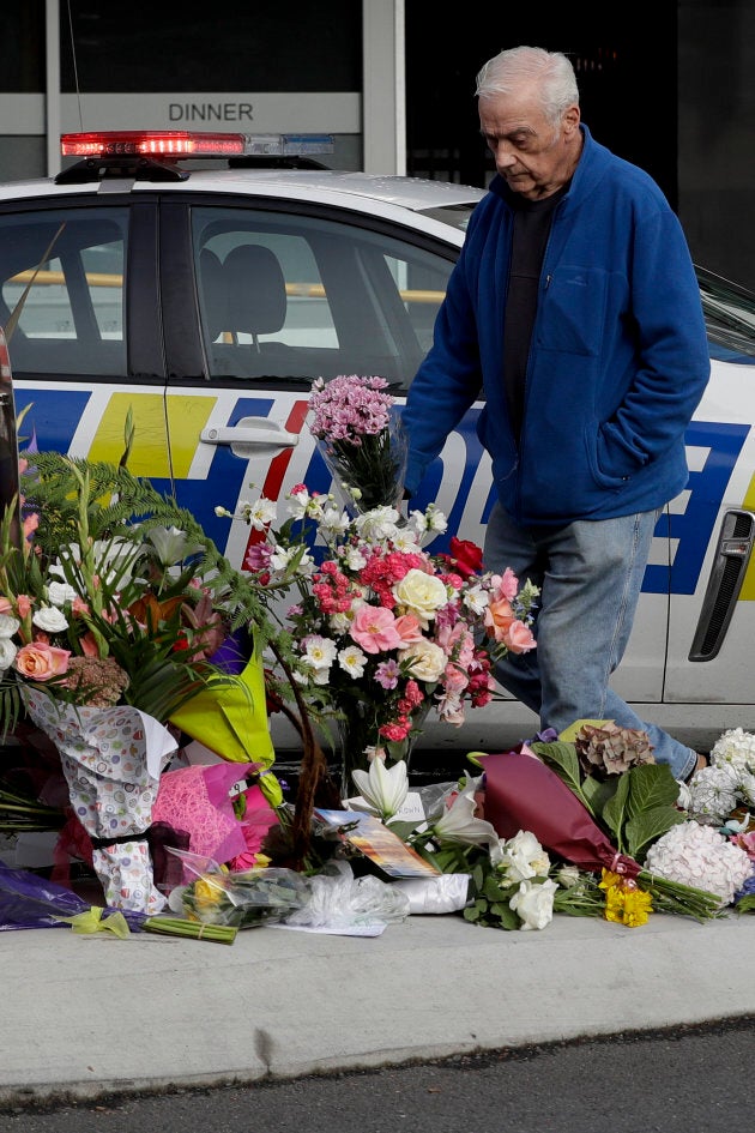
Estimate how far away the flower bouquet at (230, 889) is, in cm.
635.2
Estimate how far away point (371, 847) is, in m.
6.590
